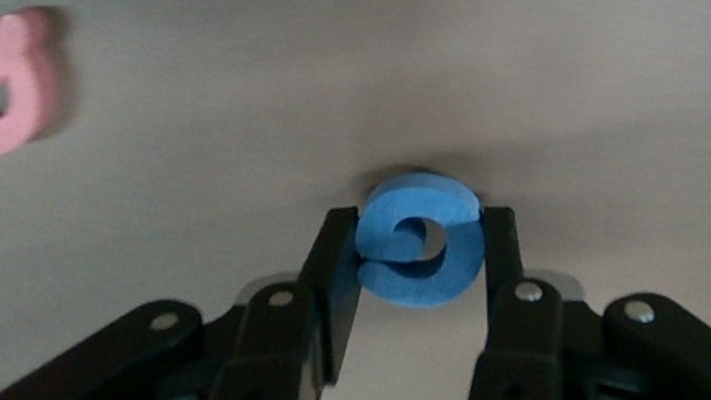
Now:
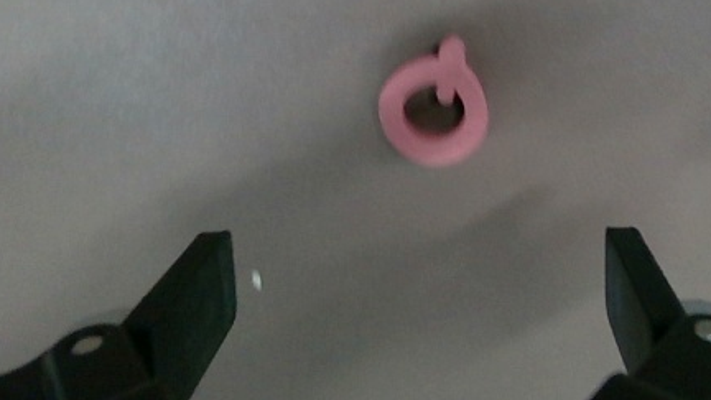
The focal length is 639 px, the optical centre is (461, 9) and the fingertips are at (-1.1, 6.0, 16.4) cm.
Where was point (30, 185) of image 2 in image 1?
out of view
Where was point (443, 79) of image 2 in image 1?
out of view
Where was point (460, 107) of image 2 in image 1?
[7, 93]
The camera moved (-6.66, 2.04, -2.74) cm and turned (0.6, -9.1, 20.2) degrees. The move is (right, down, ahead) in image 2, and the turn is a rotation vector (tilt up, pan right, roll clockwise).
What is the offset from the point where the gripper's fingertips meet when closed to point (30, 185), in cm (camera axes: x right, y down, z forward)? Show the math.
In image 1: out of view, so can't triangulate
Depth: about 21.0 cm
Right of the camera: about -14.3 cm
Down from the camera: about 5.9 cm
Offset = (right, down, depth) - fingertips = (-14.3, 5.9, 21.0) - (-1.1, 6.0, 16.4) = (-13.2, -0.1, 4.6) cm
Between the fingers? no
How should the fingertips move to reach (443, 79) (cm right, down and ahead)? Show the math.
In image 1: out of view, so can't triangulate
Depth: about 18.6 cm
Right of the camera = (x - centre x) * depth / focal length = (443 - 461) * 18.6 / 639 = -0.5 cm
Down from the camera = (y - centre y) * depth / focal length = (79 - 9) * 18.6 / 639 = 2.0 cm
Offset = (right, down, depth) - fingertips = (-0.5, 2.0, 18.6) - (-1.1, 6.0, 16.4) = (0.6, -4.0, 2.2) cm
Between the fingers? no
